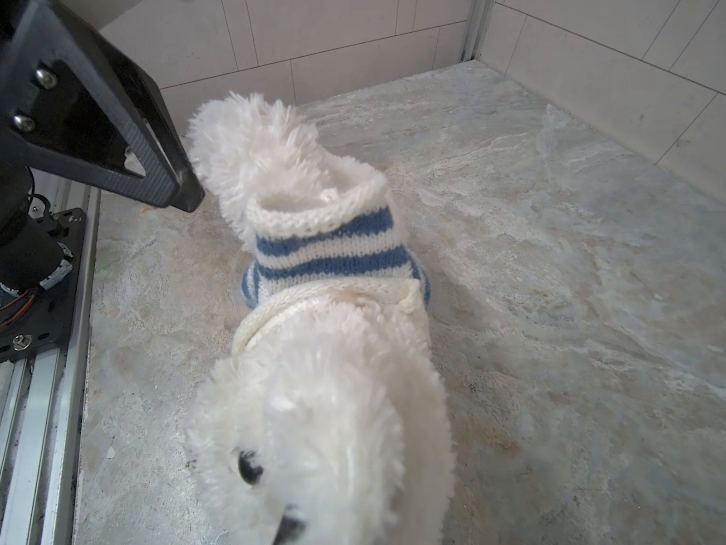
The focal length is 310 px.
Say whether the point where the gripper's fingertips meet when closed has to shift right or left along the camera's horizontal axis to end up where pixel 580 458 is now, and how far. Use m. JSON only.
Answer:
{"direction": "right", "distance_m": 0.173}

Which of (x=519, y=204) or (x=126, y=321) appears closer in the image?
(x=126, y=321)

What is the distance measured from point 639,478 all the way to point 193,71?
72.5cm

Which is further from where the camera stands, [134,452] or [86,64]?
[134,452]

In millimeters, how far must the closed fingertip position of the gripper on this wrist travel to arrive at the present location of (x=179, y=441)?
205

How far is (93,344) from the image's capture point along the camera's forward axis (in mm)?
268

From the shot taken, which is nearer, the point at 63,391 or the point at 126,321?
the point at 63,391

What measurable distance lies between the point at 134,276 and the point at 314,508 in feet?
1.185

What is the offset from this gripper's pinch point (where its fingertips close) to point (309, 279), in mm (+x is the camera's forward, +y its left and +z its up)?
(21, 6, 54)

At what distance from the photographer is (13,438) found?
214mm

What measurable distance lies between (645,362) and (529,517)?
17.0cm

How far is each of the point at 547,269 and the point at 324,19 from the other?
532 millimetres

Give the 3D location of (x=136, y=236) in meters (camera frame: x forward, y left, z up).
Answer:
(0.357, 0.289, 0.043)

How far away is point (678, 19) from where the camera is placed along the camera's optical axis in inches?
17.70

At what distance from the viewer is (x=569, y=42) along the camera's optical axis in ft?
1.831

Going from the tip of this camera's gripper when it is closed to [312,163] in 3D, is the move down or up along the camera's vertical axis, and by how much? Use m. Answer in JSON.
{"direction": "up", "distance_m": 0.099}

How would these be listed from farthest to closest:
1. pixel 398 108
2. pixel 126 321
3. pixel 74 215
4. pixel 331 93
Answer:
pixel 331 93 → pixel 398 108 → pixel 74 215 → pixel 126 321

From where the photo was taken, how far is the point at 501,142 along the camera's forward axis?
1.623 ft

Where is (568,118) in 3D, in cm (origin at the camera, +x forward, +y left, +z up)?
(53.6, -30.9, 21.9)

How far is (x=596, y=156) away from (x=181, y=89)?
652mm

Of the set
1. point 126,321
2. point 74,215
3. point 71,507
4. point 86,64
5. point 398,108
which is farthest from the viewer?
point 398,108

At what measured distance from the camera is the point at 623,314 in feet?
1.061

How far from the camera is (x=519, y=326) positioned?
0.308m

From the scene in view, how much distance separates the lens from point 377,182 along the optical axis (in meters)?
0.119

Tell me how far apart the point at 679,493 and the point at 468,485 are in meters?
0.142

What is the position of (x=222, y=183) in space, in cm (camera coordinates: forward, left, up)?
(12.7, 6.1, 3.6)

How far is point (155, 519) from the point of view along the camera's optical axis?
7.59 inches
